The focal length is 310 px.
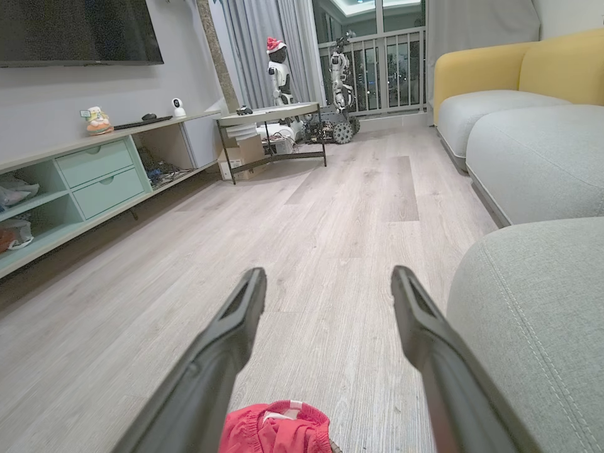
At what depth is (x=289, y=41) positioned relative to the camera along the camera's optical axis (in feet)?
11.736

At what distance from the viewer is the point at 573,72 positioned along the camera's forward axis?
1.548 metres

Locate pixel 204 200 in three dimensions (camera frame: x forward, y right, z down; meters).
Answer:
(2.194, -0.658, -0.174)

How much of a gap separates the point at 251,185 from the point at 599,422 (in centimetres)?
220.9

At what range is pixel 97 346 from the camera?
0.974m

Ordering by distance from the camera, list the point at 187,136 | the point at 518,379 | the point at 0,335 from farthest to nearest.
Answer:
the point at 187,136, the point at 0,335, the point at 518,379

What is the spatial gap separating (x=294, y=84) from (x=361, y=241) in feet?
10.072

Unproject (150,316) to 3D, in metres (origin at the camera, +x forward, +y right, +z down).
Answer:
(1.067, -0.493, 0.295)

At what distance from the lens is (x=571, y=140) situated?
0.802m

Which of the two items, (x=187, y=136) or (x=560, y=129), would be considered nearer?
(x=560, y=129)

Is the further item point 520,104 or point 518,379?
point 520,104

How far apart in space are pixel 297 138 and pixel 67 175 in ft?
8.136

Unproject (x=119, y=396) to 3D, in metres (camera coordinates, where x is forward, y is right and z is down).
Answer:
(0.781, -0.436, 0.410)

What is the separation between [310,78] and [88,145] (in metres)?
2.784

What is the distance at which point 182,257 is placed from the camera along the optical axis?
1.432 metres

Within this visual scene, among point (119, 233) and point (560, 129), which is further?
point (119, 233)

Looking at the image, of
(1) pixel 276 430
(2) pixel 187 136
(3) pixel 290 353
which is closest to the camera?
(1) pixel 276 430

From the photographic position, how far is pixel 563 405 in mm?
239

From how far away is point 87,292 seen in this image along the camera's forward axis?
130.9cm

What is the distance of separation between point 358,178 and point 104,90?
171.8cm

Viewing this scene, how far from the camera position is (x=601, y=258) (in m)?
0.348

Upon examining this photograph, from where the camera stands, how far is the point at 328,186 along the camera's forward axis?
2.013 m

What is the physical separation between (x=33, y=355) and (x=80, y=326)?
0.139m
